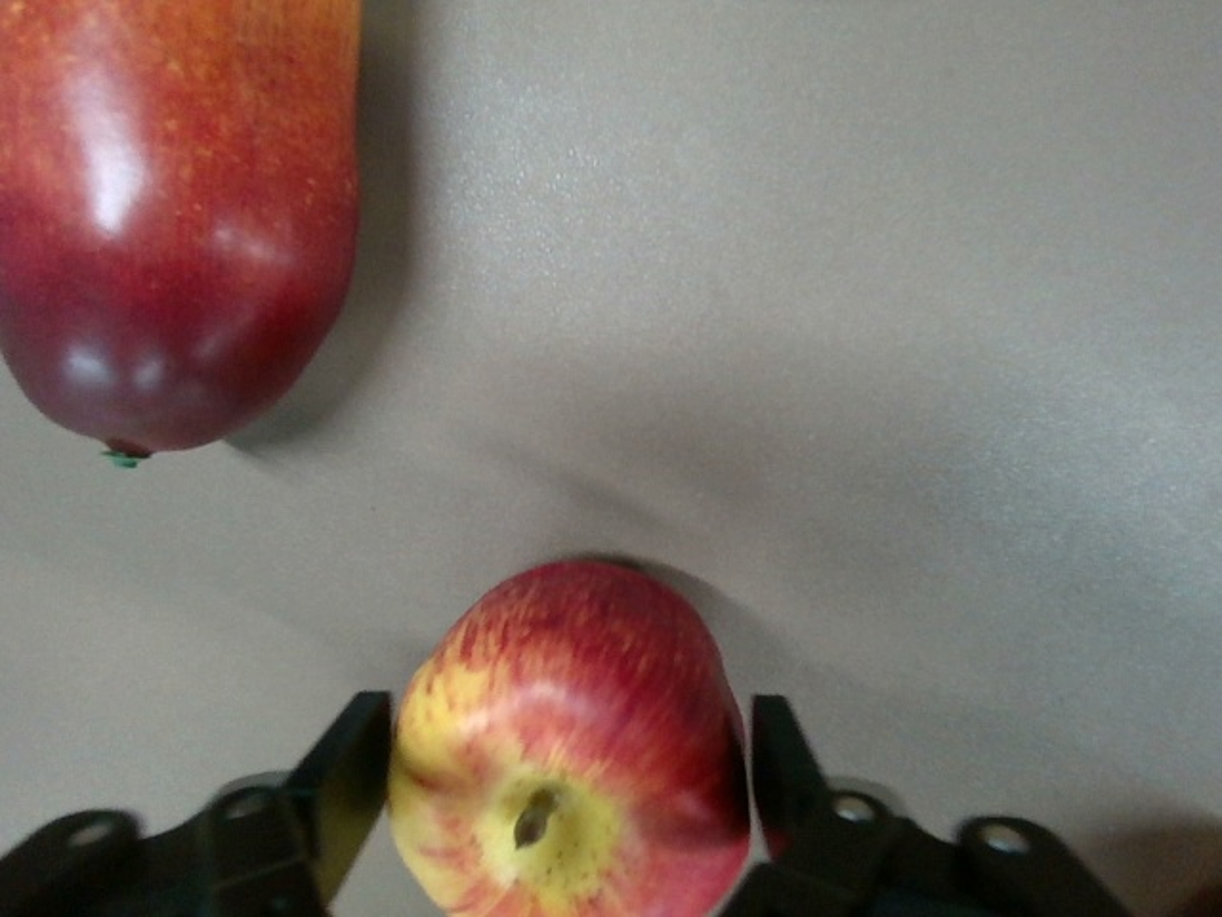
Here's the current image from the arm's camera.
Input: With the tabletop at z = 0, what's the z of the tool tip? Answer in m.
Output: 0.03 m
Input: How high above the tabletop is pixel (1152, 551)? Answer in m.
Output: 0.00 m
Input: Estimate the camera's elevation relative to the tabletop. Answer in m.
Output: 0.17 m
